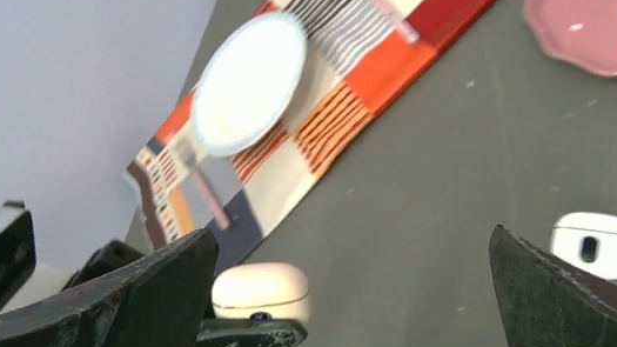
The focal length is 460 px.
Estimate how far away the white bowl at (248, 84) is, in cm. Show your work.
Actual size ≈ 20.2 cm
Edges: (205, 148), (293, 16)
Size in pixels = √((293 − 205)² + (148 − 16)²) = 159 px
Distance from the camera = focal length × actual size ÷ size in pixels = 460 × 20.2 ÷ 159 = 58.4 cm
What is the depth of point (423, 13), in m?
0.51
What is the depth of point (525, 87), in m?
0.41
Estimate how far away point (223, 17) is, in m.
0.78
